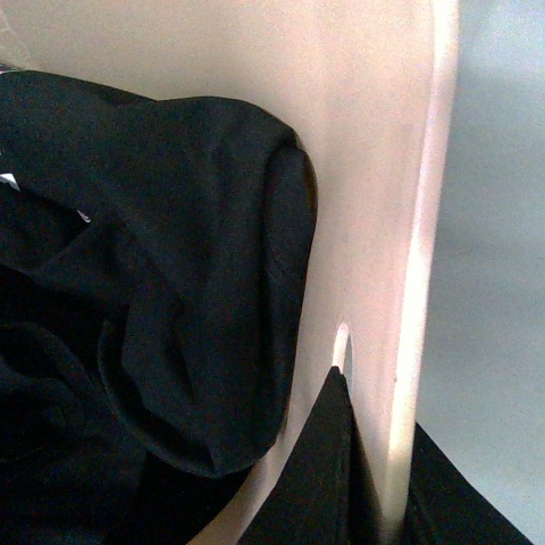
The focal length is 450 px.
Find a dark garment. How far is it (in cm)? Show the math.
Pixel: (89, 320)
Endpoints: (126, 93), (126, 509)
Apparent size = 509 − 93 = 416 px
True size ≈ 21.2 cm
Depth = focal length × true size ÷ apparent size = 450 × 21.2 ÷ 416 = 22.9 cm
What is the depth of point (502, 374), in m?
0.30
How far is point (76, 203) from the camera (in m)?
0.23
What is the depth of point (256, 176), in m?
0.20
